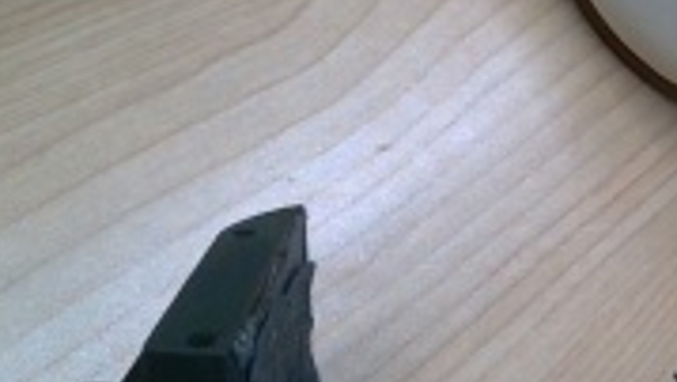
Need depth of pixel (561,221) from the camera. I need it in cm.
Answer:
~16.1 centimetres.
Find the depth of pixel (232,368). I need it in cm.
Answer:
~7.2 centimetres.
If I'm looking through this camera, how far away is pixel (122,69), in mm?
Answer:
~157 millimetres.
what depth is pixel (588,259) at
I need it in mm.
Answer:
~158 millimetres.
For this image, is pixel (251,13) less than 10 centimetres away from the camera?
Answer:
No.
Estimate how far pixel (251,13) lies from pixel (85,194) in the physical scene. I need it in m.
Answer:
~0.050 metres.
